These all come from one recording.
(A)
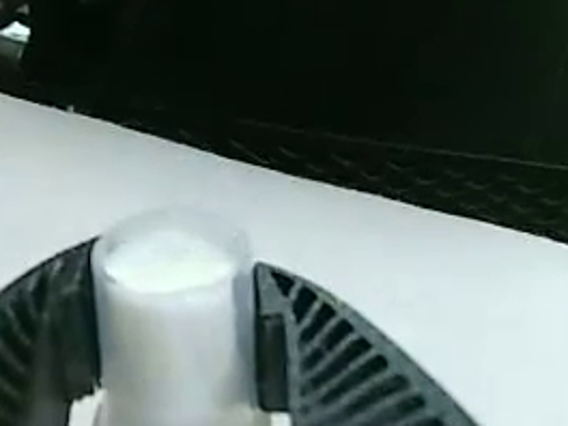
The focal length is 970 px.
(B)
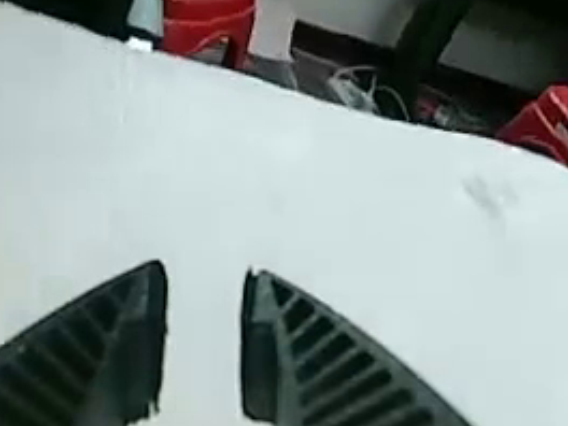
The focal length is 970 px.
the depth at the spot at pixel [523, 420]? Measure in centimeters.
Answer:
42 cm
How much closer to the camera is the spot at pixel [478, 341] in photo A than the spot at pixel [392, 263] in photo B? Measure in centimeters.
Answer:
9 cm
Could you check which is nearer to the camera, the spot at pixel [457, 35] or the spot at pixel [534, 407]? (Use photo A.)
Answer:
the spot at pixel [534, 407]
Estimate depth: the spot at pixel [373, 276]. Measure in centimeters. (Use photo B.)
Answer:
45 cm
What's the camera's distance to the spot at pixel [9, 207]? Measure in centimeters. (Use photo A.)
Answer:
39 cm
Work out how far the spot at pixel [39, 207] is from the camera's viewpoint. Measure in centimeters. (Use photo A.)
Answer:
39 cm
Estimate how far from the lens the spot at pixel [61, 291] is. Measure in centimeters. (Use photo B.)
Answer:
36 cm
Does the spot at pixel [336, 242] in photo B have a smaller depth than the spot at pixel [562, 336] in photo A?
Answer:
no
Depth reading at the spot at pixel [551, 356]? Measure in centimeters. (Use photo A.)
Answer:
37 cm
